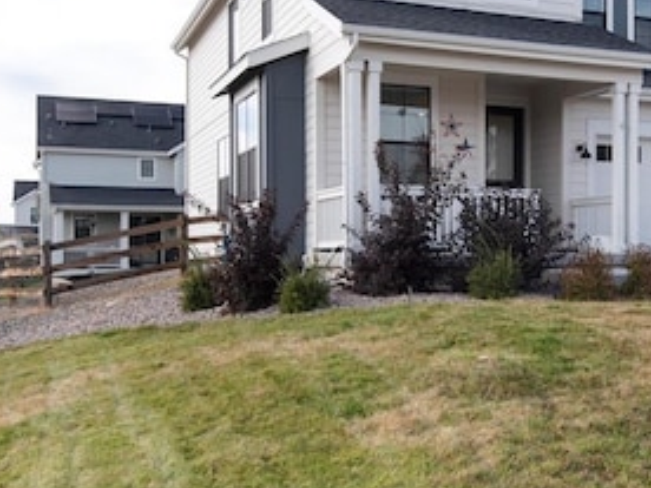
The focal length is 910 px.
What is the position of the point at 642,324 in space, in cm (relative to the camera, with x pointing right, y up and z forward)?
(298, -76, 822)

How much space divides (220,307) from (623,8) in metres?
9.81

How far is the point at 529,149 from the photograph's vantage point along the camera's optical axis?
14.9 meters

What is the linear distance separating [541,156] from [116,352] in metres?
7.99

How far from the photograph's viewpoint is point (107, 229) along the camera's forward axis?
38.3 metres

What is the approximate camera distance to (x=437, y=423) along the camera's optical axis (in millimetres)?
5555

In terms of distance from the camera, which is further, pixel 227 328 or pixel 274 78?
pixel 274 78

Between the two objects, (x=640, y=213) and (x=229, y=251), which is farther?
(x=640, y=213)

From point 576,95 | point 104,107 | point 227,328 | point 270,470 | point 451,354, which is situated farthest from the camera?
point 104,107

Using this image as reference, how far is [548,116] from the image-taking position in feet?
48.0

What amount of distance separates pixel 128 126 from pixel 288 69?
2842 centimetres

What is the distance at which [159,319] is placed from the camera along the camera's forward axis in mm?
12057

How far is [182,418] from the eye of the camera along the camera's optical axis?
21.4ft

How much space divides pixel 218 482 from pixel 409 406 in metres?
1.37

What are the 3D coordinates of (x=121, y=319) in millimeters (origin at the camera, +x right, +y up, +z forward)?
(-2623, -994, 12697)

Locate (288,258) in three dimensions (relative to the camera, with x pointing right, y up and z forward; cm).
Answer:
(-45, -18, 1225)

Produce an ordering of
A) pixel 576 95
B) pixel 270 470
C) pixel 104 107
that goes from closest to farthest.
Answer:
pixel 270 470, pixel 576 95, pixel 104 107

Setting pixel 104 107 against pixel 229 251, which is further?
pixel 104 107

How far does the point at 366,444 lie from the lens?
213 inches

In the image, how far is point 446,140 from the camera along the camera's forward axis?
13852 millimetres

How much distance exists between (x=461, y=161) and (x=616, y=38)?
313 cm

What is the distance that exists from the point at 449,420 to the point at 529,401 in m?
0.57

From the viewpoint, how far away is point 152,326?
11.3 meters
